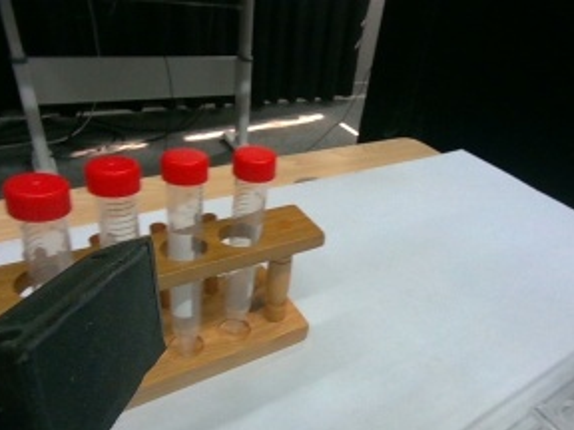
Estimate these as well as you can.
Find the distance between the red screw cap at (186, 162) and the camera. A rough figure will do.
It's roughly 19 cm from the lens.
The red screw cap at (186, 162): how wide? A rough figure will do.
roughly 2 cm
